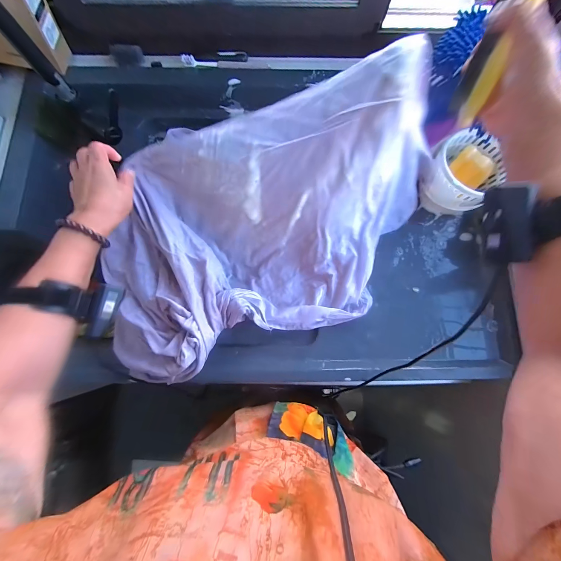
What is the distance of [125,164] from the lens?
397mm

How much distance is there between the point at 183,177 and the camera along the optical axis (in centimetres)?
40.6

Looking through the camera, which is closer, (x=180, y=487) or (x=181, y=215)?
(x=180, y=487)

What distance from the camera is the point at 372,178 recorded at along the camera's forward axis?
401 millimetres

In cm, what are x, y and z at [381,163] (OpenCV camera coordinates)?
(16.3, -18.8, 39.9)

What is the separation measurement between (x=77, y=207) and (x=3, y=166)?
32.0 cm

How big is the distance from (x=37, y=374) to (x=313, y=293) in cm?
39.2

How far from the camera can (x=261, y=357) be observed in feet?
1.546

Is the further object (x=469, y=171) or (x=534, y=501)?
(x=469, y=171)

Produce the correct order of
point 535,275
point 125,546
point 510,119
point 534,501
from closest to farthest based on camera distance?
point 534,501 → point 125,546 → point 535,275 → point 510,119

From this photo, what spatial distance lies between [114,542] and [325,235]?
422 millimetres

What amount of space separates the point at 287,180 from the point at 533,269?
1.025ft

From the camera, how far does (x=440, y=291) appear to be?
475mm

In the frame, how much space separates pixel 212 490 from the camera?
23.0 cm

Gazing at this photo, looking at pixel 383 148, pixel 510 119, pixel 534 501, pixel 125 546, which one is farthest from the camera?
pixel 383 148

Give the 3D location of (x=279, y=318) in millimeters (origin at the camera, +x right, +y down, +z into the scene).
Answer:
(-3, 69, 455)

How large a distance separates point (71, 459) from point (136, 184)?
1.408 m

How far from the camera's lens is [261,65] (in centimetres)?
52.6

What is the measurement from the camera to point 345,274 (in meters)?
0.463

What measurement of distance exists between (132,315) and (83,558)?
282 millimetres

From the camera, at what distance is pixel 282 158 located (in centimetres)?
38.0

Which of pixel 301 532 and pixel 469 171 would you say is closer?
pixel 301 532

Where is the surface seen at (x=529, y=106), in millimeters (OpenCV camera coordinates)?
(240, -168, 240)
